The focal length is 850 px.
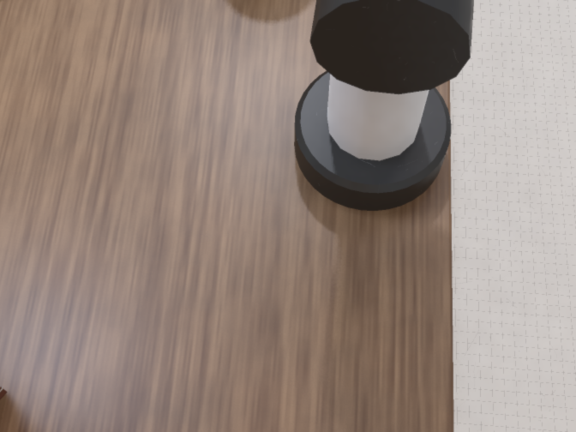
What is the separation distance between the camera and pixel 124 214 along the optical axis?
0.58 metres

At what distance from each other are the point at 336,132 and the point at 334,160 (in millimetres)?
19

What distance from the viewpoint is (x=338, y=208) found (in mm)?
585

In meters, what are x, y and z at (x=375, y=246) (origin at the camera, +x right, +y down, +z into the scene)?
(0.059, 0.020, 0.573)

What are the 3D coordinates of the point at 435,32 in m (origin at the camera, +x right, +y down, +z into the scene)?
(0.071, -0.089, 0.414)

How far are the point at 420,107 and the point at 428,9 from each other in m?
0.13

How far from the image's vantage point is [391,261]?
1.865ft

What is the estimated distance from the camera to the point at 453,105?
5.558ft

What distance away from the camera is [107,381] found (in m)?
0.53

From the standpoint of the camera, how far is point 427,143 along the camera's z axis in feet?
1.86

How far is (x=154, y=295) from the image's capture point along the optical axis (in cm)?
55.8

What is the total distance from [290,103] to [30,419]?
0.28 meters

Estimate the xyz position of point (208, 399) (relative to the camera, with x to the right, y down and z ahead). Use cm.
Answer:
(-4.9, 11.4, 52.9)

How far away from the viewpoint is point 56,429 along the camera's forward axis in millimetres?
520

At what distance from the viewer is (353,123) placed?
0.53m
